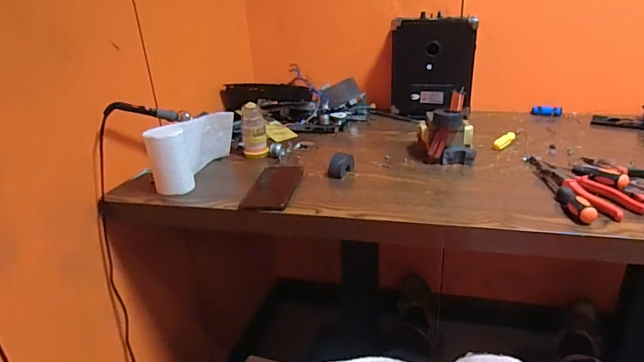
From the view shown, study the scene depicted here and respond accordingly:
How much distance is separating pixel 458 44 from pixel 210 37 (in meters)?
0.573

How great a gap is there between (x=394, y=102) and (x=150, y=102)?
1.874 ft

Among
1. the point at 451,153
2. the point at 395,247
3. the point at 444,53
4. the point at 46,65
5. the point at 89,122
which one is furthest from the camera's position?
the point at 395,247

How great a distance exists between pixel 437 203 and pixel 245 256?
2.452 feet

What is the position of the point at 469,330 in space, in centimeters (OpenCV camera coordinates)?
(42.0, 42.2, 115.0)

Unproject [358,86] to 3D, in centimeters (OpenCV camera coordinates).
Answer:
(10.1, -25.5, 115.0)

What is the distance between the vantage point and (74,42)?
647 millimetres

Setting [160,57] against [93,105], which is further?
[160,57]

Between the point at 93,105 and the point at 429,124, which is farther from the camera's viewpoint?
the point at 429,124

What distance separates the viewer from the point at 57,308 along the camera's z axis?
0.712 metres

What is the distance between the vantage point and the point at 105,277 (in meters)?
0.771

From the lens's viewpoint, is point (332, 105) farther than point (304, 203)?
Yes

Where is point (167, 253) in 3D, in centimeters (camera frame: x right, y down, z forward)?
(-34.4, 16.3, 97.9)

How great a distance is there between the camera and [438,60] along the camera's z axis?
1015 mm

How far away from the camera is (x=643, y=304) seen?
0.929 m

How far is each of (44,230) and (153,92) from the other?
306 mm

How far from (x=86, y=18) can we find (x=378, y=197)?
513 mm

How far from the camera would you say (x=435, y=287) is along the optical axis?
133.5cm

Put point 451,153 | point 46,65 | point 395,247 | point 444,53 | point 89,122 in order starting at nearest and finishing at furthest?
point 46,65, point 89,122, point 451,153, point 444,53, point 395,247

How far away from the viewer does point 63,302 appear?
0.719m

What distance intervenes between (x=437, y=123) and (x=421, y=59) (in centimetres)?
30.5

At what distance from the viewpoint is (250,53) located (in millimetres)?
1159

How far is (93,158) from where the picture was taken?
0.707m
